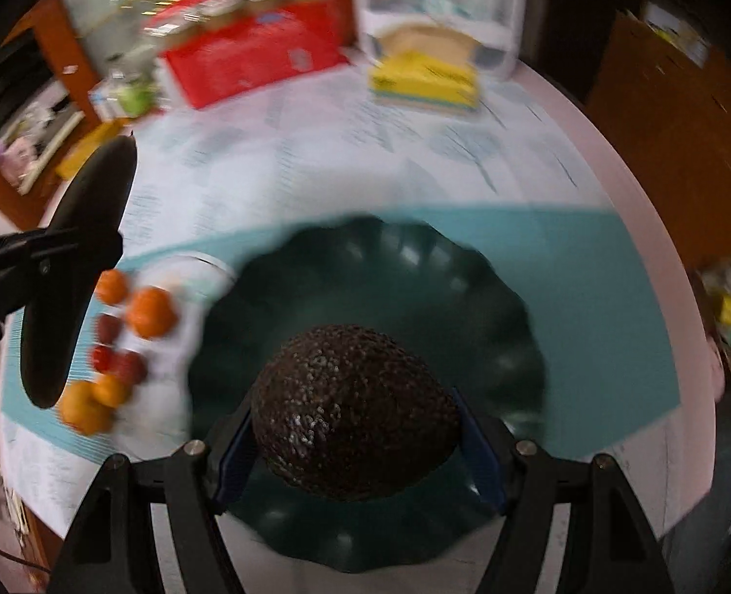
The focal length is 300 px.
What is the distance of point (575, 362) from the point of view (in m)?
0.182

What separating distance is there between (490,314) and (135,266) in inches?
13.23

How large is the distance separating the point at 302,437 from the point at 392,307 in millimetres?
137

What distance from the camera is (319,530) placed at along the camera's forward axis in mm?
134

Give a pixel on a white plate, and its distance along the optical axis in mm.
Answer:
(174,358), 203 mm

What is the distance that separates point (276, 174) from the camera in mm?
279

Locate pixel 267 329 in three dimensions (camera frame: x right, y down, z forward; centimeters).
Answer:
(-6.7, 2.2, 19.7)

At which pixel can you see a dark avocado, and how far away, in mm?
(354, 412), 74 mm

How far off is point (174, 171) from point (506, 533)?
443 mm

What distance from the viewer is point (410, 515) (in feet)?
0.454

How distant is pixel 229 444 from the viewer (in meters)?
0.073

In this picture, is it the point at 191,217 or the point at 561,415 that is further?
the point at 191,217

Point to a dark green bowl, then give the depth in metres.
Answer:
(456, 290), 0.195 metres

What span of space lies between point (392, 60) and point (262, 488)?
1.483 feet

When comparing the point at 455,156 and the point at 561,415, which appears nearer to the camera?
the point at 561,415

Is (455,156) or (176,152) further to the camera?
(176,152)

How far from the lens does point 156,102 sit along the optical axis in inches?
16.65

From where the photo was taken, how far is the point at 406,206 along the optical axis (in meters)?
0.249

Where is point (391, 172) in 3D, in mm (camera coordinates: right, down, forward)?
(25, -120, 268)

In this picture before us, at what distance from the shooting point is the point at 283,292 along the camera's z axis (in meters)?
0.203
